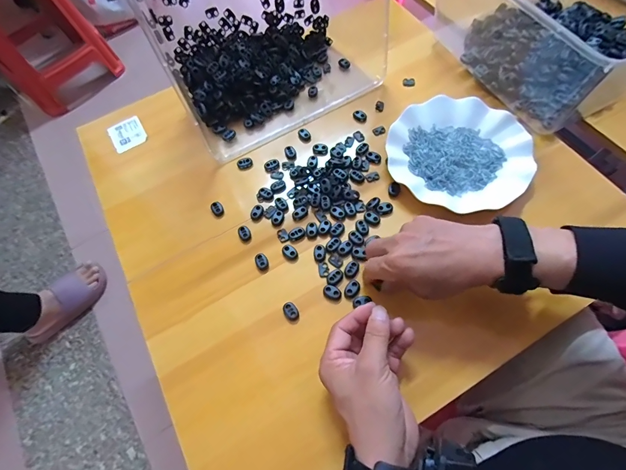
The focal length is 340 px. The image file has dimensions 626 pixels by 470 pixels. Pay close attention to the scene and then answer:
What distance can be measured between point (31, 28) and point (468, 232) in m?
1.869

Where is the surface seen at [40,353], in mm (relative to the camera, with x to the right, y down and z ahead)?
(-716, 312, 887)

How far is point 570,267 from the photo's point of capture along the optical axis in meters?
0.279

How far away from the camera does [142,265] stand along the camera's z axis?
40.6 cm

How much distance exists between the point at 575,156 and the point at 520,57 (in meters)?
0.177

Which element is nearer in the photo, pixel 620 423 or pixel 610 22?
pixel 620 423

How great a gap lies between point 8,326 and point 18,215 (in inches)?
18.20

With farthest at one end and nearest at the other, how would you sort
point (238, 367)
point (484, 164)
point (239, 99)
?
point (239, 99), point (484, 164), point (238, 367)

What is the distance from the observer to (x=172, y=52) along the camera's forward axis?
1.591 ft

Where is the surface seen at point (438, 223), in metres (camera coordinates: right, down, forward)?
(0.127, -0.012, 0.343)

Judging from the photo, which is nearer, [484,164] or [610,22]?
[484,164]

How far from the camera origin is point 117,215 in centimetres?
44.3

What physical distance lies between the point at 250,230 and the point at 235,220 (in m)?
0.028

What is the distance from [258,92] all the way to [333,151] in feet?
0.488

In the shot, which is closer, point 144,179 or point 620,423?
point 620,423

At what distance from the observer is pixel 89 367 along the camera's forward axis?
85.7cm

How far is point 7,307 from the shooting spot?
80.2 cm

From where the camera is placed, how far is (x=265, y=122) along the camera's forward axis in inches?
20.28

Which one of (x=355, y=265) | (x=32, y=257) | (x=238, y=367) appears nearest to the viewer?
(x=238, y=367)

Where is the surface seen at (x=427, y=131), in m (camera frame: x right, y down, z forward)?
(0.161, -0.147, 0.477)

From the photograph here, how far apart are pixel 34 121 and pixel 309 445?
5.076 ft

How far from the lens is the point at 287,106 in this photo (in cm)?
52.0

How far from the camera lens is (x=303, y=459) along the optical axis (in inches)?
12.89
